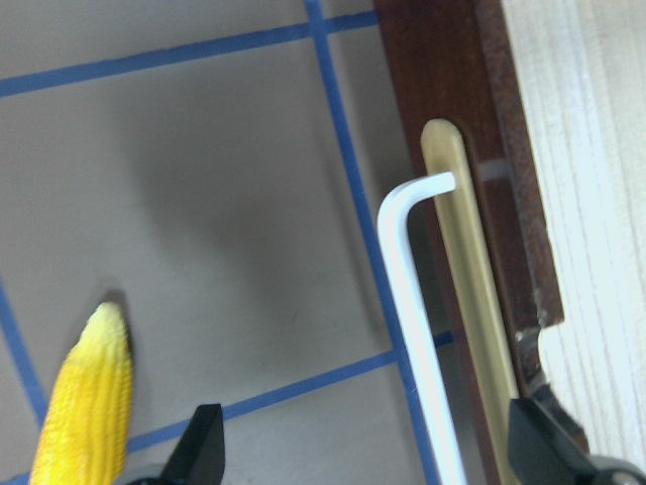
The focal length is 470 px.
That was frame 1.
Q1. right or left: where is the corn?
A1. Left.

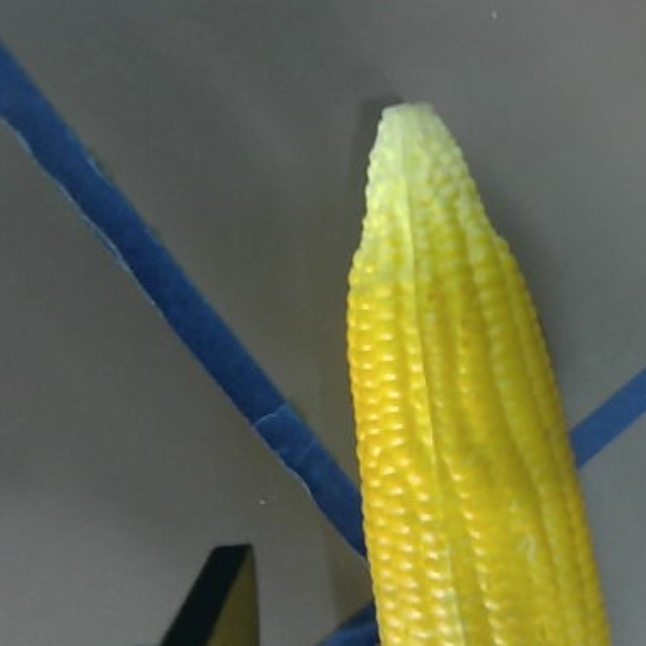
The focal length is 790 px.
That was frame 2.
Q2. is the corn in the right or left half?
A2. Right.

